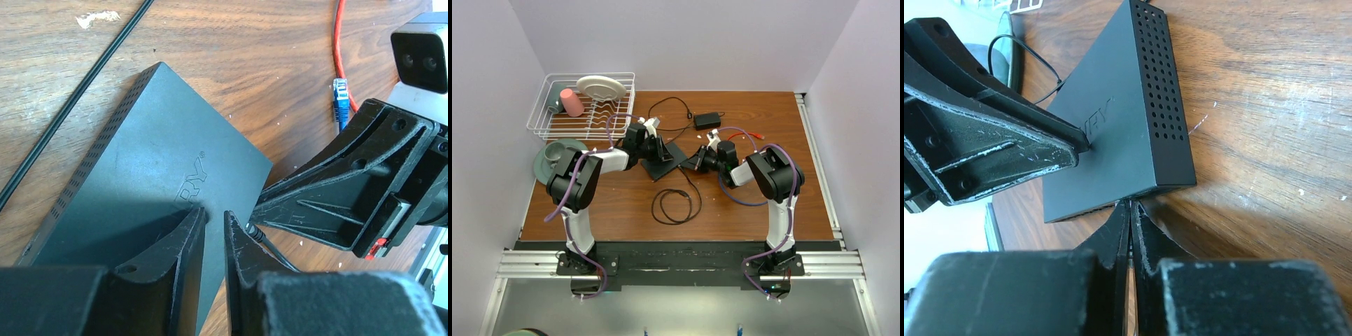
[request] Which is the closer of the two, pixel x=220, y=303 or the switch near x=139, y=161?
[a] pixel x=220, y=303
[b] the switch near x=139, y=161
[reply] [b]
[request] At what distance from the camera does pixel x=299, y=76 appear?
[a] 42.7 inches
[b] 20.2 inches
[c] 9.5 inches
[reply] [c]
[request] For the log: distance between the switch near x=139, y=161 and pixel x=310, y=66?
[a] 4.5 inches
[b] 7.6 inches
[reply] [b]
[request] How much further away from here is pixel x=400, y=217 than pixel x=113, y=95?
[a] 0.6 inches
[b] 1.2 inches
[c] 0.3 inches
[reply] [b]
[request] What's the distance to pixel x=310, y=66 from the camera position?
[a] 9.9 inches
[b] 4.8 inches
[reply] [a]
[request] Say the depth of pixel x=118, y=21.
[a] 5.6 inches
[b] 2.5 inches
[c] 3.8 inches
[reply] [a]
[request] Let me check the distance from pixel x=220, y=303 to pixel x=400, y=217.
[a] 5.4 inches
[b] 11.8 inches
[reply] [a]
